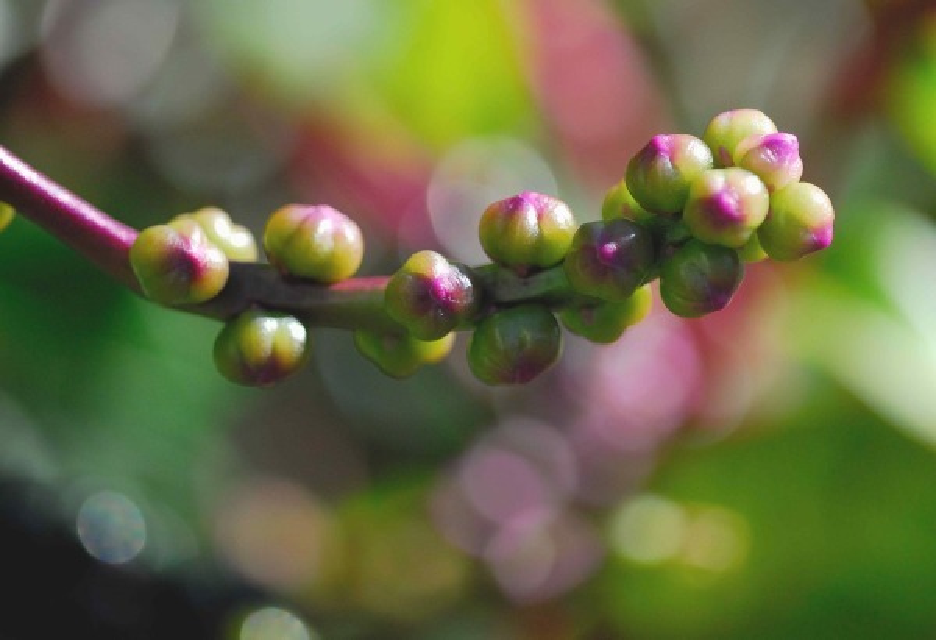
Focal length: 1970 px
straight-line distance the small round fruit at 401,352 to the flower bud cluster at 531,259: 0.4 inches
depth to the small round fruit at 401,352: 4.1 inches
distance from camera to the flower bud cluster at 531,259: 3.9 inches
